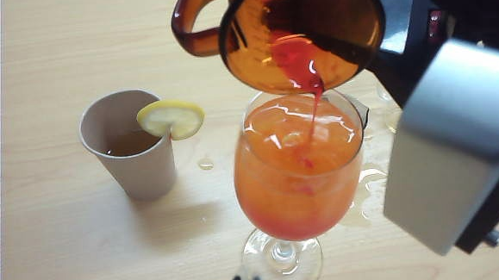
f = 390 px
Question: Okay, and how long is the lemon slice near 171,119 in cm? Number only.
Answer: 5.2

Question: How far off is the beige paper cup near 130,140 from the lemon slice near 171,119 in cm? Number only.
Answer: 8.5

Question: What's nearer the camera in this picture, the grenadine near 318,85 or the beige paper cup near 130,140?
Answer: grenadine

